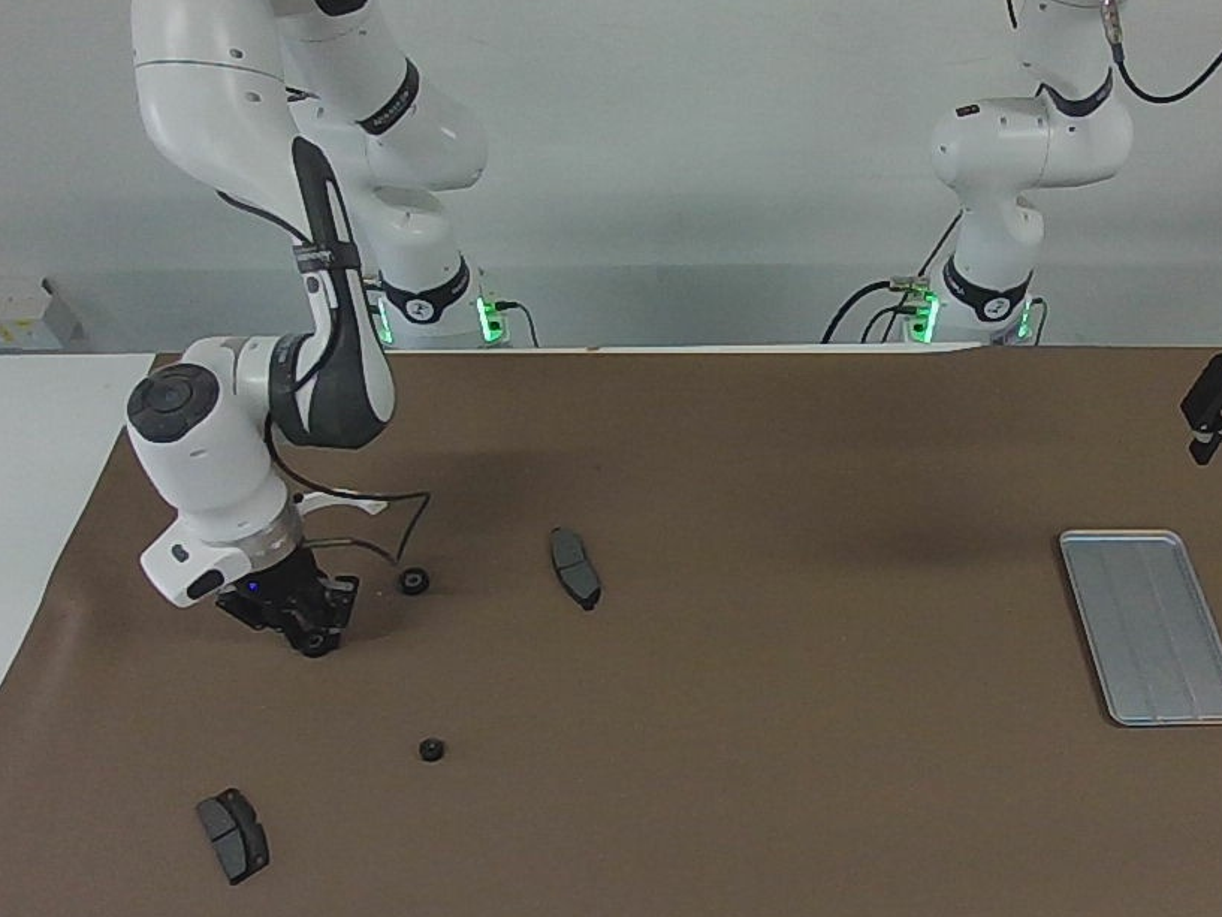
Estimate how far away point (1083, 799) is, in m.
0.890
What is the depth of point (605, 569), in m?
1.035
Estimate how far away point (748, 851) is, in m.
0.857
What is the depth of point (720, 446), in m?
1.148
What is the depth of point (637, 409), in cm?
118.3
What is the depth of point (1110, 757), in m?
0.914
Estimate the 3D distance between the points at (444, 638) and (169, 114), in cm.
53.3
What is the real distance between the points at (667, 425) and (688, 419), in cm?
2.8
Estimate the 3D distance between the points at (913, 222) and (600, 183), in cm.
62.6
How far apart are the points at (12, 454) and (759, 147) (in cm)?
126.1
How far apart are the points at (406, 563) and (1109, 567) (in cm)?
79.4
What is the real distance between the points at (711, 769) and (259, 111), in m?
0.695
